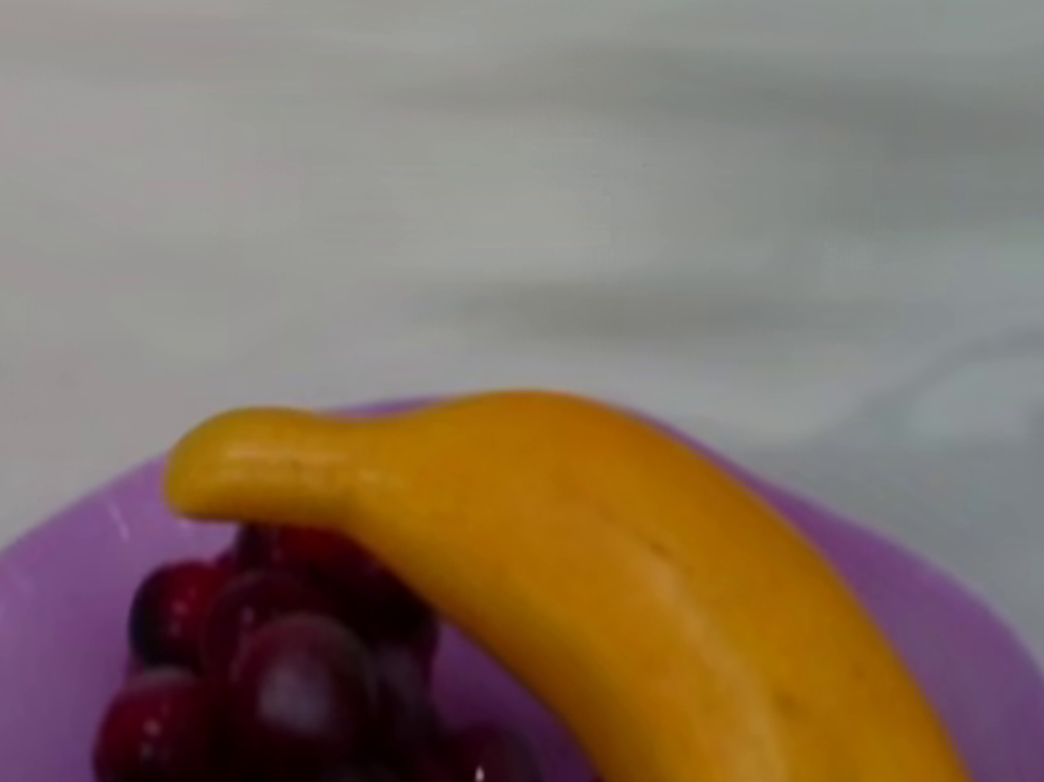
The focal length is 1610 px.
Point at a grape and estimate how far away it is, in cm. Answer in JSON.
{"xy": [302, 682], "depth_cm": 20.2}
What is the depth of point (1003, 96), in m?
0.36
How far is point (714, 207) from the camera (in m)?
0.36
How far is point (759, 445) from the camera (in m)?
0.31
